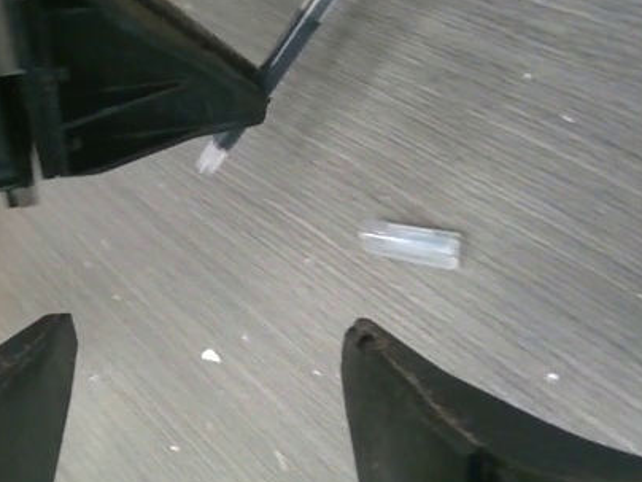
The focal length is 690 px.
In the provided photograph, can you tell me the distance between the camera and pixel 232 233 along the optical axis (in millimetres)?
346

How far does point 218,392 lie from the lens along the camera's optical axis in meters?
0.355

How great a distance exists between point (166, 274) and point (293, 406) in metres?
0.106

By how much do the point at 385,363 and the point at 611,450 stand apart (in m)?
0.040

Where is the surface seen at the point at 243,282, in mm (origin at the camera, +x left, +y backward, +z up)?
(39, -343, -21)

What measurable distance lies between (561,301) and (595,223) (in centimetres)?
2.9

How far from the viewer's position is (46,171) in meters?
0.219

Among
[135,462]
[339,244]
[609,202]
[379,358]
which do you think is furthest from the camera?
[135,462]

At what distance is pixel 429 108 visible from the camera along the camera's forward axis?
283 millimetres

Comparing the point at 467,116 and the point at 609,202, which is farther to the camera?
the point at 467,116

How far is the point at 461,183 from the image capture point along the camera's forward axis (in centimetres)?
27.6

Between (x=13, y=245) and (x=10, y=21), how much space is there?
0.333 metres

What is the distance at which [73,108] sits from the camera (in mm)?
215

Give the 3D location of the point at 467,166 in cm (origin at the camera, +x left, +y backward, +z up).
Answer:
(-5.5, -27.4, 2.8)

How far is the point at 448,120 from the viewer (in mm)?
278

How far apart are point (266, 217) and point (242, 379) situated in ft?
0.273

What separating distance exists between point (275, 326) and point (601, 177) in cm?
15.6

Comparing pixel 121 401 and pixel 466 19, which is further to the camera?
pixel 121 401

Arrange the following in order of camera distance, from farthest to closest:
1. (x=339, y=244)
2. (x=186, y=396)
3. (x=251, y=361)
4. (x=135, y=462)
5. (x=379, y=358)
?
(x=135, y=462)
(x=186, y=396)
(x=251, y=361)
(x=339, y=244)
(x=379, y=358)

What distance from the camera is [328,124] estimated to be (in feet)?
1.018

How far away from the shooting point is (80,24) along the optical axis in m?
0.197

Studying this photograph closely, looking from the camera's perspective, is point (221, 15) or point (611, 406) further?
point (221, 15)

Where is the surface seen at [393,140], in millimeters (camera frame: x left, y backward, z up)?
(-29, -293, 41)
